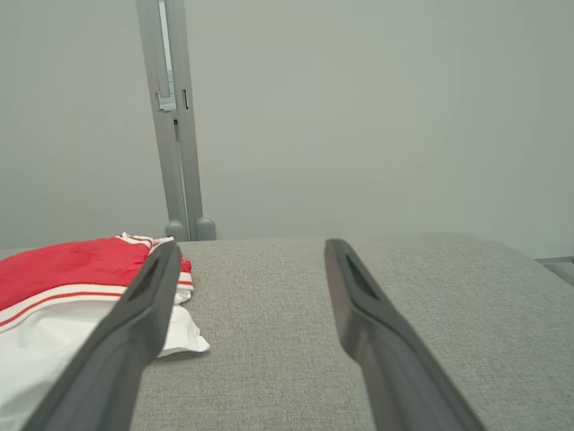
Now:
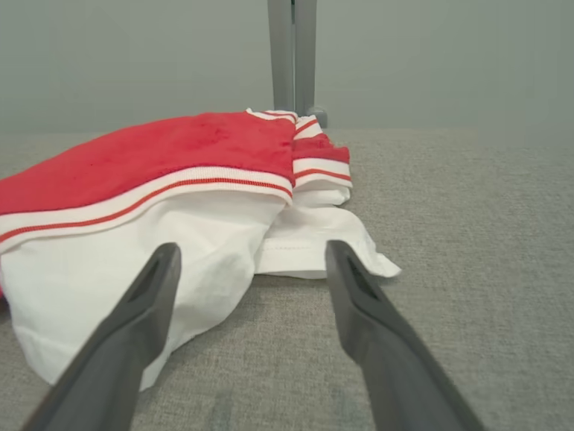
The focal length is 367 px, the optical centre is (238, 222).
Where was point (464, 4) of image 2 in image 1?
[299, 146]
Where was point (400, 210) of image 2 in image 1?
[224, 304]
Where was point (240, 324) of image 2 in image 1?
hidden
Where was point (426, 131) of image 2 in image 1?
[259, 243]
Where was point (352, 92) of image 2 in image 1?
[228, 207]
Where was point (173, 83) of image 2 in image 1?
[76, 201]
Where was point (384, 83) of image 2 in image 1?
[251, 200]
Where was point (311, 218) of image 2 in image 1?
hidden
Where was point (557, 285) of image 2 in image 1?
[312, 346]
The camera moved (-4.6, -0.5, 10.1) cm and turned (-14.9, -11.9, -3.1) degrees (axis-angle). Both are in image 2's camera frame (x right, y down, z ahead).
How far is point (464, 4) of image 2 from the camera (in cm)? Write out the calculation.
In image 1: (299, 146)
Lens distortion: too large to triangulate
Estimated depth ≈ 46.7 cm
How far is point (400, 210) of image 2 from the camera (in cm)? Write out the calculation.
In image 1: (224, 304)
Lens distortion: small
Corrected for the turn = (224, 304) rotated by (14.9, 11.9, 3.1) degrees = (299, 209)
Parallax in x = 299 − 400 = -101 px
Pixels from centre = 299 − 238 = 61 px
Depth = (focal length × move right − pixels from centre × move ahead) ÷ parallax = (367 × (-4.6) − 61 × 10.1) ÷ (-101) = (-1688.2 − 616.1) ÷ (-101) = -2304.3 ÷ (-101) = 22.8 cm
